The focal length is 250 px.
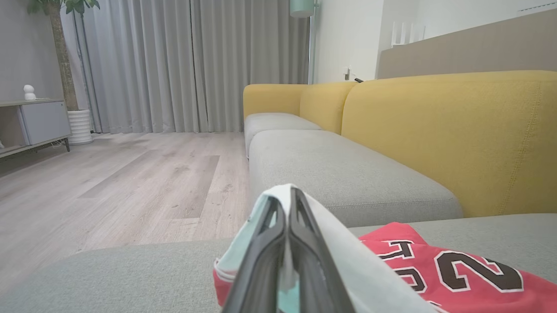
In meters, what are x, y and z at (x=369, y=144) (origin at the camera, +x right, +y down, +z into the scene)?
(0.471, -0.059, 1.265)

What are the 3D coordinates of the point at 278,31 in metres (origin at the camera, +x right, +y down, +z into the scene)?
(0.009, -1.647, 3.372)

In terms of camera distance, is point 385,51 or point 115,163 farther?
point 115,163

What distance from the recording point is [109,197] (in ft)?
4.552

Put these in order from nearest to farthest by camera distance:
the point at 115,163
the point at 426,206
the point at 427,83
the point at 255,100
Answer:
the point at 426,206
the point at 427,83
the point at 115,163
the point at 255,100

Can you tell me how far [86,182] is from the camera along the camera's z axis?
1594 millimetres

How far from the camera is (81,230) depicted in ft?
3.429

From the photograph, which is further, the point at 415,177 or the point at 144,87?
the point at 144,87

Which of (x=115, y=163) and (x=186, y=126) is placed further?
(x=186, y=126)

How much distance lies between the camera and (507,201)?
1.967 feet

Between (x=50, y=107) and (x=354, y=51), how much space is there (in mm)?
2612

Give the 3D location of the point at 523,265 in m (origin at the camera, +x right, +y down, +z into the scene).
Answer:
(0.328, 0.144, 0.294)

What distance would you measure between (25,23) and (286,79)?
2.770 m

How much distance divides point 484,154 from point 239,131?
10.197 ft

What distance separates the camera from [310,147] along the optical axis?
1.053 meters

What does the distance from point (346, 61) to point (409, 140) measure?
1.548m

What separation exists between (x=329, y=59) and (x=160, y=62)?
6.996 feet

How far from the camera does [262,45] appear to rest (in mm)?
3386

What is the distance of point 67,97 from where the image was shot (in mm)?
2553

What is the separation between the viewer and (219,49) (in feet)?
10.890

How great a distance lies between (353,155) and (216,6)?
10.259ft

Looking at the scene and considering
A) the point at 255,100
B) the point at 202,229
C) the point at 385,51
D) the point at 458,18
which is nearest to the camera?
the point at 202,229

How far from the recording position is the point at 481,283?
203mm
